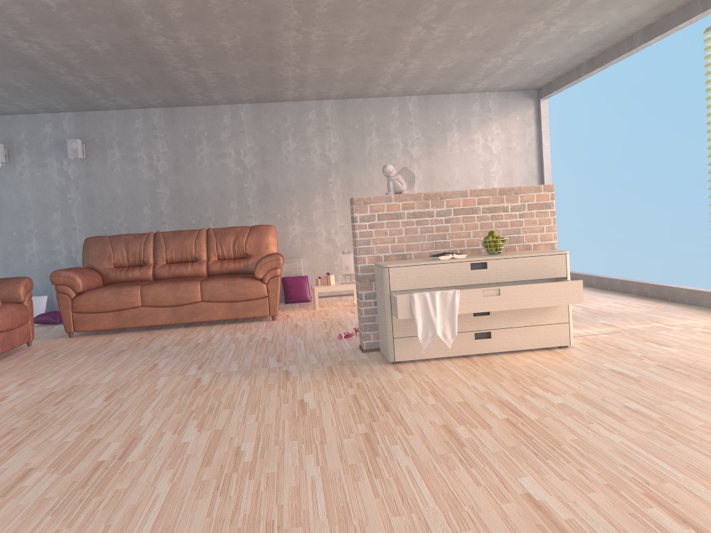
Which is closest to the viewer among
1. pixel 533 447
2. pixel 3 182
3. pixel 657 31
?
pixel 533 447

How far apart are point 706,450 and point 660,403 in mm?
550

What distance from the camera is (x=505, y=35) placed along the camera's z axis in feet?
18.1

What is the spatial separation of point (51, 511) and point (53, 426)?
41.8 inches

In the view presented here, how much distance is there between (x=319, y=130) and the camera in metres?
7.70

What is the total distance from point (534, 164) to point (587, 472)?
257 inches

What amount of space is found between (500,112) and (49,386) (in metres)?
6.21

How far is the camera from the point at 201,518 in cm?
187

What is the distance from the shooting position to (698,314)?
4743 mm

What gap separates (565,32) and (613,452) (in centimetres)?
446

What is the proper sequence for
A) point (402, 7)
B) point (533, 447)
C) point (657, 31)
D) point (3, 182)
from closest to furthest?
point (533, 447)
point (402, 7)
point (657, 31)
point (3, 182)

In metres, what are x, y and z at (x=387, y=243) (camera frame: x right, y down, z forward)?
(0.22, -0.15, 4.17)

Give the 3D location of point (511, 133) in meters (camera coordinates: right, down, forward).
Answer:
(2.02, -1.72, 7.96)

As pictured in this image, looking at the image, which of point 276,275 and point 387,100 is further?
point 387,100

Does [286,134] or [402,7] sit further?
[286,134]

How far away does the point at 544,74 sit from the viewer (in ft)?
23.4

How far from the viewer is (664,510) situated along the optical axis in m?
1.72

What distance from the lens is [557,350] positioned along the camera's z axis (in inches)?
152

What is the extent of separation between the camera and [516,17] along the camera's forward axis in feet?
16.4

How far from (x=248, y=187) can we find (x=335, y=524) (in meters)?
6.25

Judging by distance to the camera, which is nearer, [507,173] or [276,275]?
[276,275]

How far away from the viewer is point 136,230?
7522 millimetres

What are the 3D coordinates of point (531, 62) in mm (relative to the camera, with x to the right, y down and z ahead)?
(1870, -2165, 6543)
